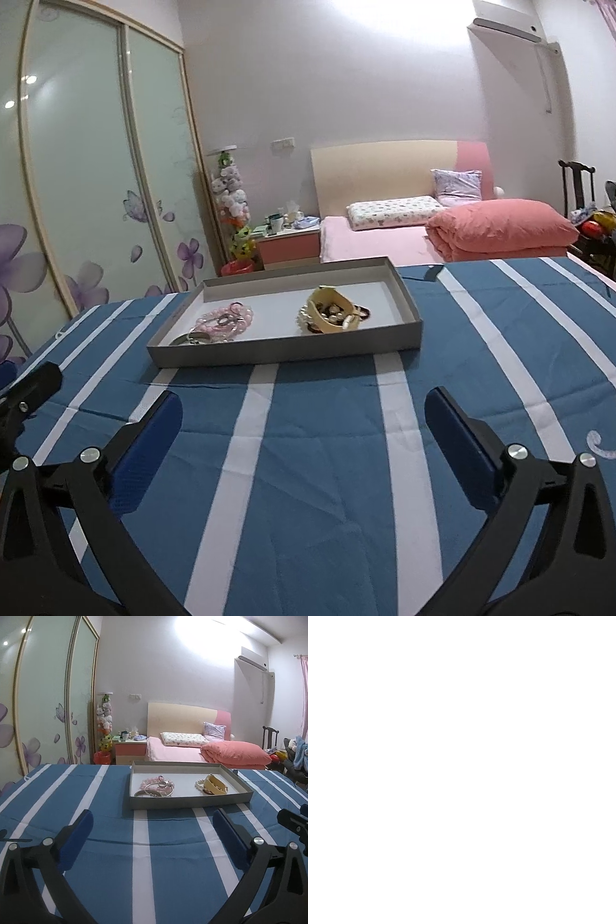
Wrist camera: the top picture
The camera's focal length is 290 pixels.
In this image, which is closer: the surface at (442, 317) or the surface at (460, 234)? The surface at (442, 317)
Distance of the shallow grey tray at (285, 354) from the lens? Roughly 0.3m
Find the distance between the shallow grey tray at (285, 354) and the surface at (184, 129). Roughly 2.3m
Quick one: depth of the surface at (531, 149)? Roughly 1.8m
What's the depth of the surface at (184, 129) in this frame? Roughly 1.8m
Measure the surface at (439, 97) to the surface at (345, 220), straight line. Roughly 1.3m
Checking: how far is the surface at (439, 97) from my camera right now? Roughly 1.7m
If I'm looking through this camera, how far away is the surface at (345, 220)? Roughly 2.1m
